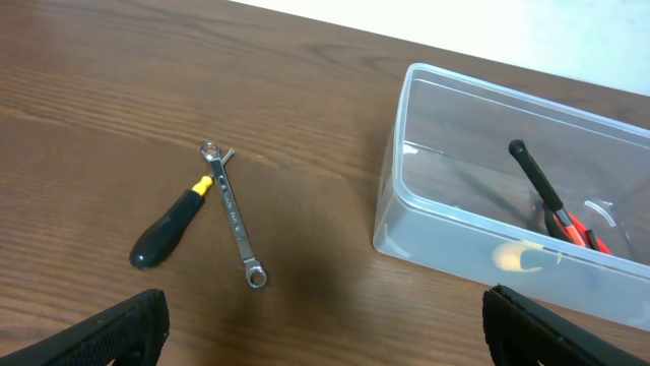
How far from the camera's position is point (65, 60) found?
417mm

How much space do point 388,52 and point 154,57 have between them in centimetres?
36.4

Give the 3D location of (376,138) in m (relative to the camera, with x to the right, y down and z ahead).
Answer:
(0.061, -0.057, 0.417)

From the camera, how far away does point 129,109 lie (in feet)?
1.246

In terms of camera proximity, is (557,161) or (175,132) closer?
(175,132)

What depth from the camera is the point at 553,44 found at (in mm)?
555

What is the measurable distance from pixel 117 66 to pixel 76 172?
183 mm

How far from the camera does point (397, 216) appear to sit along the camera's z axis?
255 millimetres

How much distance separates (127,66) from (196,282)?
1.070ft

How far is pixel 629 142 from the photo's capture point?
35.8 centimetres

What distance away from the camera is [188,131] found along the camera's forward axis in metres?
0.373

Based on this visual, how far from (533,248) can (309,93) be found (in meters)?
0.328

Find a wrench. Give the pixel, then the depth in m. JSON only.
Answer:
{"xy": [236, 216], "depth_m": 0.304}

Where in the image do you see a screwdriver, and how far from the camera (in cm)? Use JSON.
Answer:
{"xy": [167, 229], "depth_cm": 27.3}

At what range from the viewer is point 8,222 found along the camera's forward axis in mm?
273

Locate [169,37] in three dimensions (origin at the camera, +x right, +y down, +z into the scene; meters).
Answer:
(-0.237, -0.220, 0.490)

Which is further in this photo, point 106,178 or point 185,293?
point 106,178

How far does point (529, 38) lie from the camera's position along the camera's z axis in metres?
0.554
